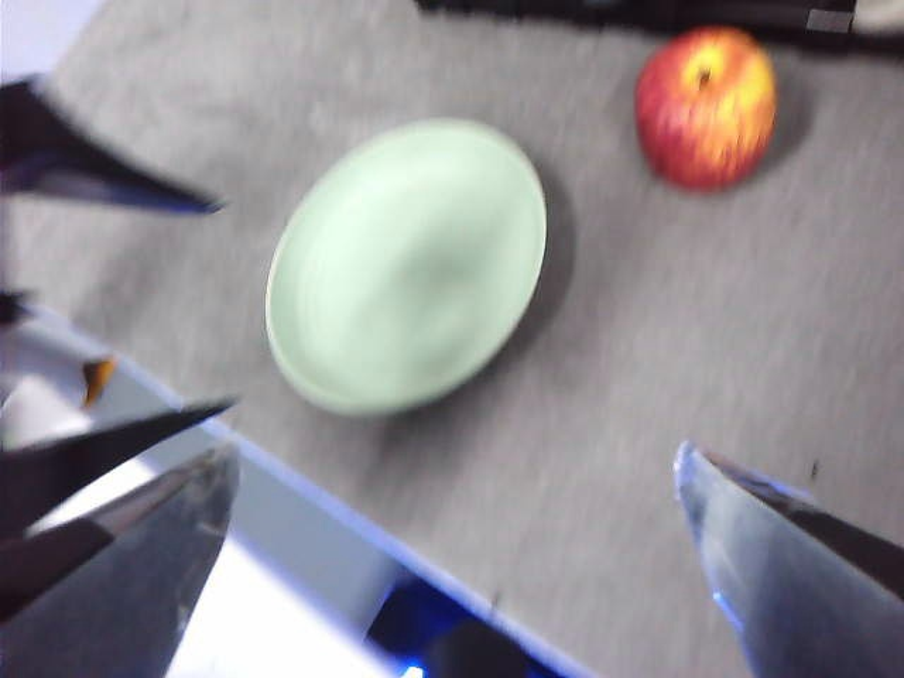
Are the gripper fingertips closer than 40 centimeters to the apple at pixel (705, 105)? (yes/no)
yes

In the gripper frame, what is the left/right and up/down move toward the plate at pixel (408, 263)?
3.6 centimeters left; 3.8 centimeters down

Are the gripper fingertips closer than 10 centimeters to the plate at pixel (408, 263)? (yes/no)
no

